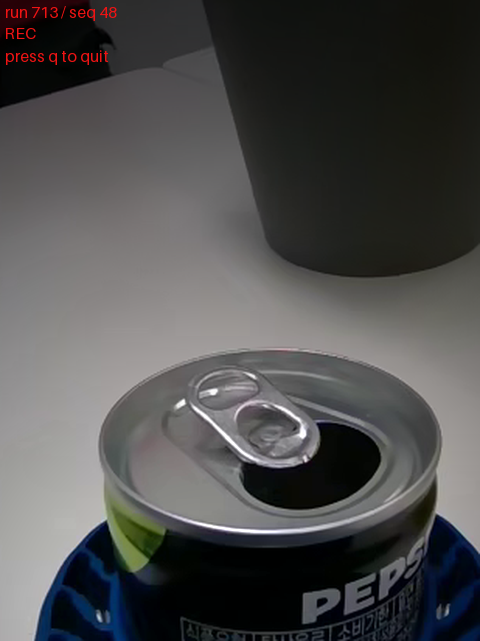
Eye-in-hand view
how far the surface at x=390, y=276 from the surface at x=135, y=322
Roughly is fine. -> Looks like 15 cm.
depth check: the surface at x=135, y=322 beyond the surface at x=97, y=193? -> No.
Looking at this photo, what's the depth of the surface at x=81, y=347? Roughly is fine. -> Roughly 35 cm from the viewpoint.
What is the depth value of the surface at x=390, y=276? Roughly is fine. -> Depth: 36 cm.
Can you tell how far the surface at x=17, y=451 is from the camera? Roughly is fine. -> Roughly 28 cm.
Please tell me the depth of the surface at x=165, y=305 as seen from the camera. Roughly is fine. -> Roughly 37 cm.
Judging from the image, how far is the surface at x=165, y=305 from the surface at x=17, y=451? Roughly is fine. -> ~13 cm
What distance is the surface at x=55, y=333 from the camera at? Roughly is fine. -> Roughly 36 cm.
